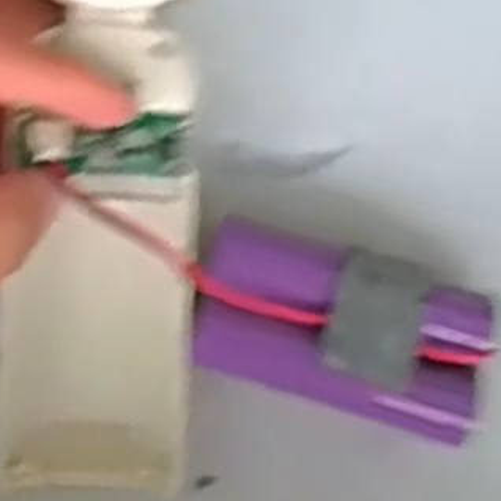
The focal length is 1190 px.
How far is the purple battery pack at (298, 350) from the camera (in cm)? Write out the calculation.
Edges: (198, 301), (477, 387)
Real size ≈ 6.8 cm
Size in pixels = √((477 − 198)² + (387 − 301)²) = 292 px
Depth = focal length × real size ÷ size in pixels = 1190 × 6.8 ÷ 292 = 27.7 cm
